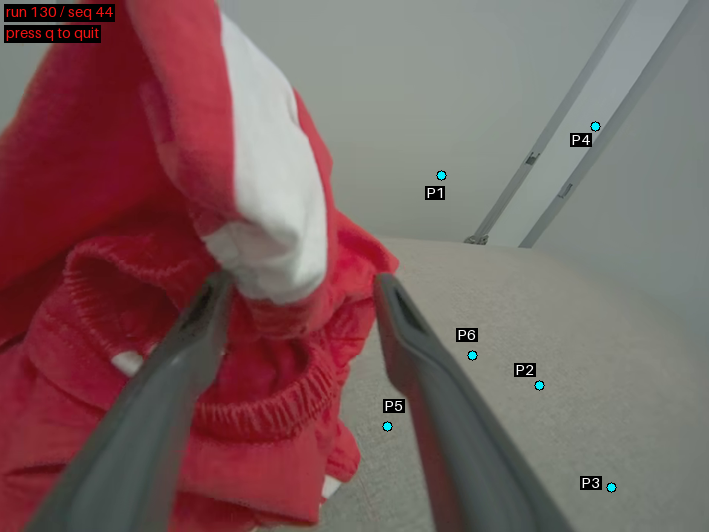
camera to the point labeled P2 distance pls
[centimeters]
34 cm

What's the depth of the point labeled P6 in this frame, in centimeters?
34 cm

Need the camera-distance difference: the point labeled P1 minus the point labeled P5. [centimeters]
70 cm

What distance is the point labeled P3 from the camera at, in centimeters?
26 cm

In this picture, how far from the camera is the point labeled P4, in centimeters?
94 cm

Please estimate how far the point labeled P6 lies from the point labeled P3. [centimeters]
13 cm

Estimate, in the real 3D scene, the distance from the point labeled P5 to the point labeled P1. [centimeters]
79 cm

